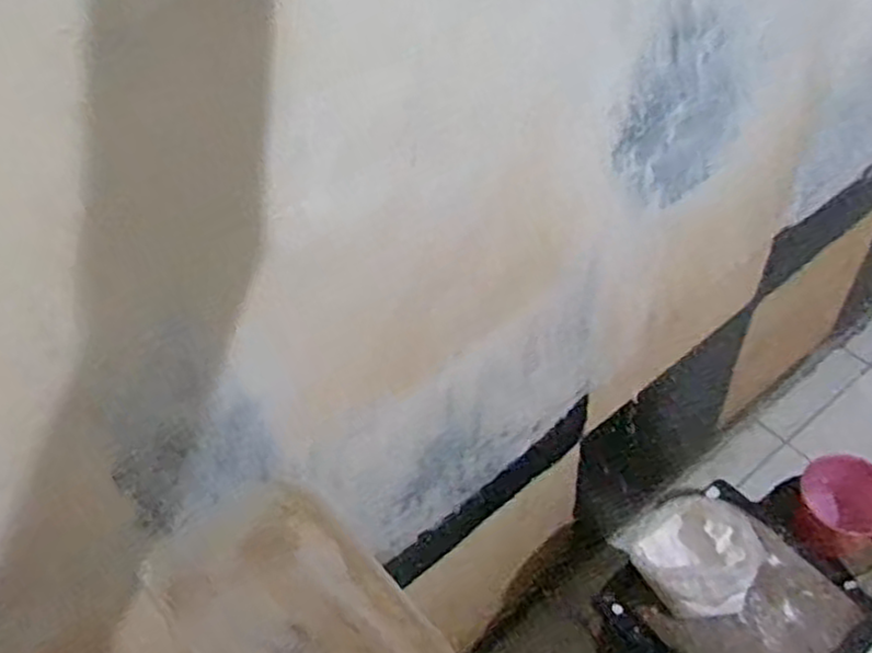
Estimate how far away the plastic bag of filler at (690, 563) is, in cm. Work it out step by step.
Edges: (656, 509), (741, 612)
Real size ≈ 19.0 cm
Apparent size = √((741 - 656)² + (612 - 509)²) = 134 px
Focal length ≈ 790 px
Distance from the camera = focal length · real size / apparent size = 790 · 19.0 / 134 = 112.0 cm
